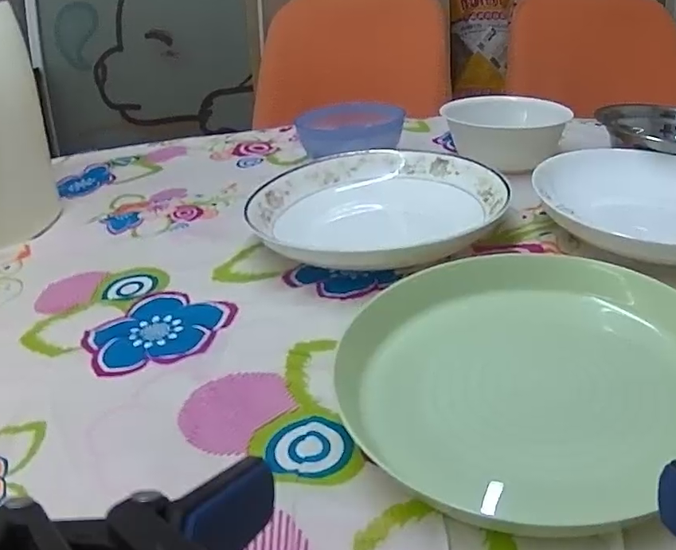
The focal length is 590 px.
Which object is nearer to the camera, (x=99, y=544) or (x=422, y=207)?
(x=99, y=544)

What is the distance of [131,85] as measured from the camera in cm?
164.7

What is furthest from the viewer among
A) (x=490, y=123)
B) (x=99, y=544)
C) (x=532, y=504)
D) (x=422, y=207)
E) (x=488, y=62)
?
(x=488, y=62)

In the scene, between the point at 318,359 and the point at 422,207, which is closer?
the point at 318,359

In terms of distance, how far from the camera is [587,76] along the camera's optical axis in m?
0.996

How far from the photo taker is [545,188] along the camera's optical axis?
394 mm

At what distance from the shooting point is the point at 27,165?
47.3 cm

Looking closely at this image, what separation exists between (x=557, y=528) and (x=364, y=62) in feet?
3.238

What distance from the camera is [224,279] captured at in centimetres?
37.1

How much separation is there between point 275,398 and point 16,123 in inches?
14.45

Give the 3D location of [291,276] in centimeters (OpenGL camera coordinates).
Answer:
(-2.9, -0.1, -36.5)

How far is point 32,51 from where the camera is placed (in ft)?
5.279

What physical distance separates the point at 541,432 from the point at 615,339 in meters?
0.079

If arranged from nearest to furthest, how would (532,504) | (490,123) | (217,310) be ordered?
(532,504) < (217,310) < (490,123)

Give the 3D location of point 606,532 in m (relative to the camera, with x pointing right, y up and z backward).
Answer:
(0.085, -0.084, -0.166)

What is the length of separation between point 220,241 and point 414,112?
69.2 cm

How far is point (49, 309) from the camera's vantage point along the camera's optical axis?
36.8cm

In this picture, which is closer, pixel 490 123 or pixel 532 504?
pixel 532 504

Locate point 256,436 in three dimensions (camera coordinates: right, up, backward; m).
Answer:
(-0.036, -0.067, -0.246)

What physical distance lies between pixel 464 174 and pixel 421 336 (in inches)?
7.12

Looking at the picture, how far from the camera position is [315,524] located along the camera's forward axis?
201 millimetres

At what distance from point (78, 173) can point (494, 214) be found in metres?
0.496

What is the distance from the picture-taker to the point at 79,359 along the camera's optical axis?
314 mm
